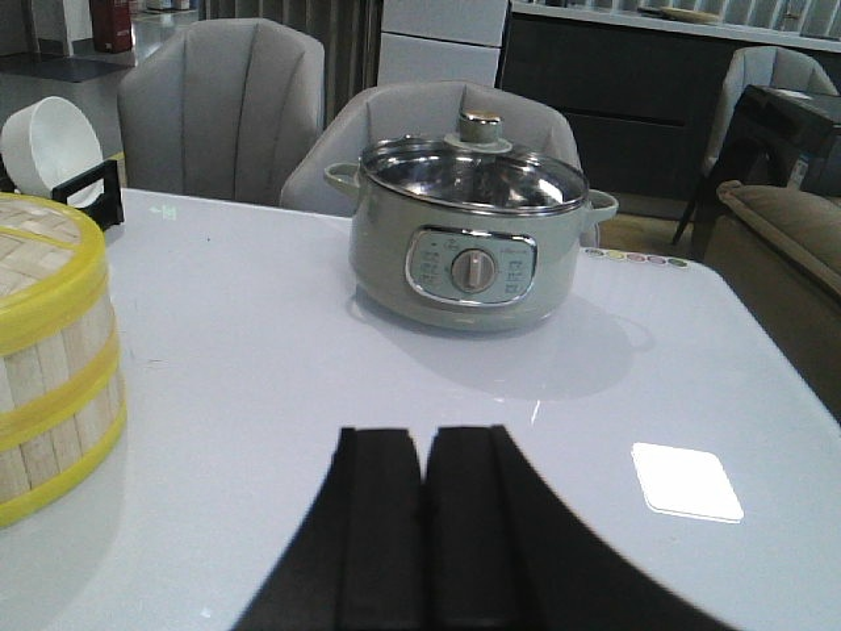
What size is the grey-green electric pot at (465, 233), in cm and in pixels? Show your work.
Physical size ≈ 26.5 cm
Edge pixels: (328, 180), (573, 272)
Apparent size = sqrt((573 - 328)^2 + (272 - 180)^2) = 262 px
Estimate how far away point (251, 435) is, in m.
0.488
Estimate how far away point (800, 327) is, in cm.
126.9
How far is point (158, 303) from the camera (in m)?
0.644
